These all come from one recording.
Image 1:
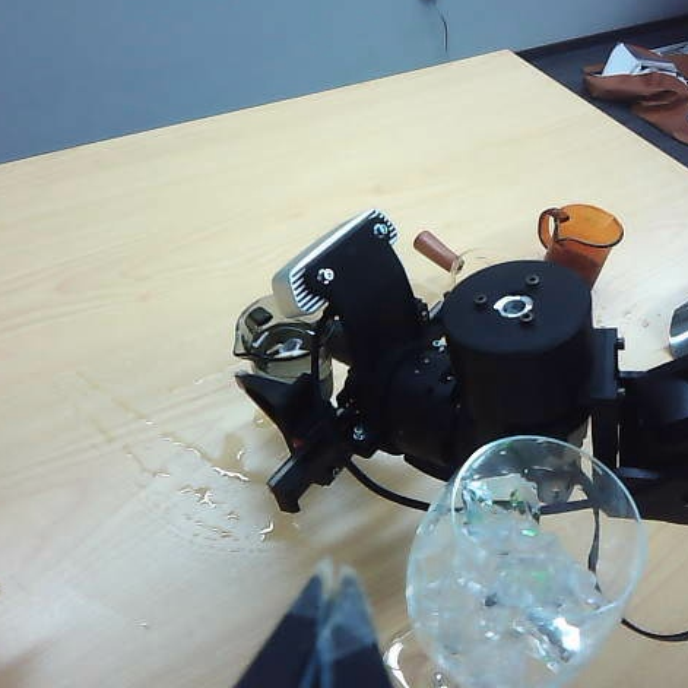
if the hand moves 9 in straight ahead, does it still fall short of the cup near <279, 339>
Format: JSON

{"value": true}

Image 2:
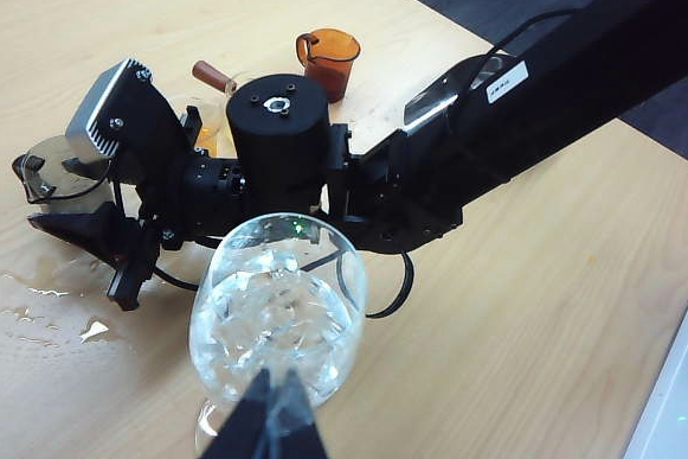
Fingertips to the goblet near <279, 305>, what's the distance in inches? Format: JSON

{"value_in": 5.6}

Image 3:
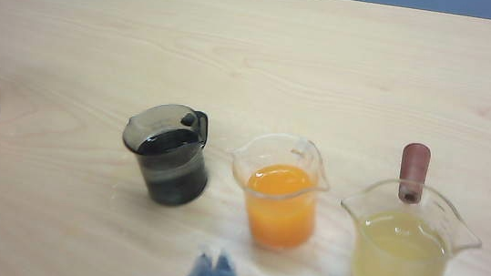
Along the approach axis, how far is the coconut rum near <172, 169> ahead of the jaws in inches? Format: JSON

{"value_in": 6.8}

